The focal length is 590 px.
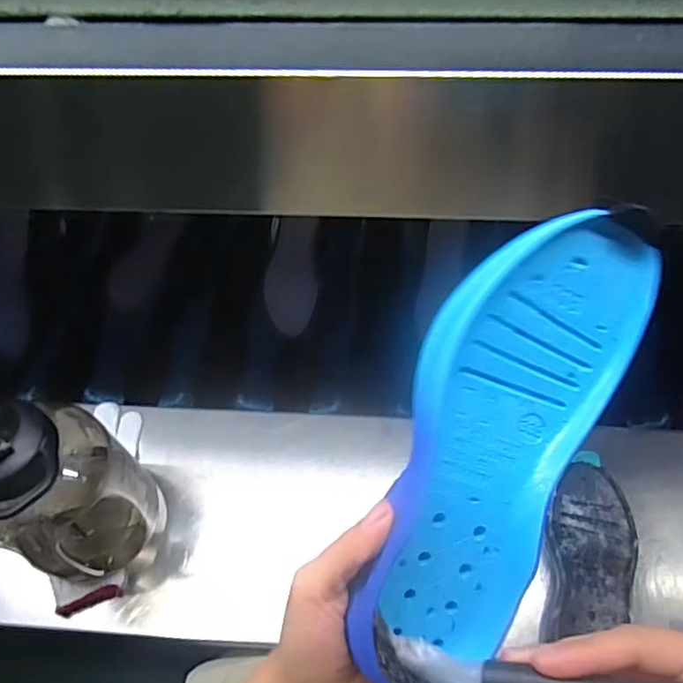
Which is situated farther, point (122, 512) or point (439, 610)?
point (122, 512)

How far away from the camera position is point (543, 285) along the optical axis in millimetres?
260

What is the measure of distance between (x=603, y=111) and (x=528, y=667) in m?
0.711

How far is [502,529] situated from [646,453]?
15.01 inches

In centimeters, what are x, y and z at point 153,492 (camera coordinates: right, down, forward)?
(-18.7, 15.3, 58.5)

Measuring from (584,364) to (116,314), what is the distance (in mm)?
626

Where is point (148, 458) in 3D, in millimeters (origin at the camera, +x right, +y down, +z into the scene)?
(-203, 126, 621)

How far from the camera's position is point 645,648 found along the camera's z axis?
0.216 metres

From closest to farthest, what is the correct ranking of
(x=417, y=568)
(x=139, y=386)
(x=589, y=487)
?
(x=417, y=568) → (x=589, y=487) → (x=139, y=386)

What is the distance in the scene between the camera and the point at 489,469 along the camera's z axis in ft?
0.865

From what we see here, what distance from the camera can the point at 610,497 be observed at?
54.9cm

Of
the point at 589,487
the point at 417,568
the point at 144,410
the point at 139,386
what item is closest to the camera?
the point at 417,568

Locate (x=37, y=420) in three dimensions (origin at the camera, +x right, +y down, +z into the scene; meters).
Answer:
(-0.228, 0.061, 0.447)

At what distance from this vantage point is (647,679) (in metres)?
0.211

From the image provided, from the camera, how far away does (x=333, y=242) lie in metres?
0.760

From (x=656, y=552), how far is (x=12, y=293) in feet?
2.615

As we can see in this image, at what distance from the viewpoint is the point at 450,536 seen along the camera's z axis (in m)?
0.261

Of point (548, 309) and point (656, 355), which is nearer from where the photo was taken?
point (548, 309)

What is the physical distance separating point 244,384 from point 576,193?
501mm

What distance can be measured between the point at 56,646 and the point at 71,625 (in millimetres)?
625

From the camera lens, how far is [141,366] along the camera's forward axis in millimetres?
746

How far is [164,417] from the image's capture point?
0.649m
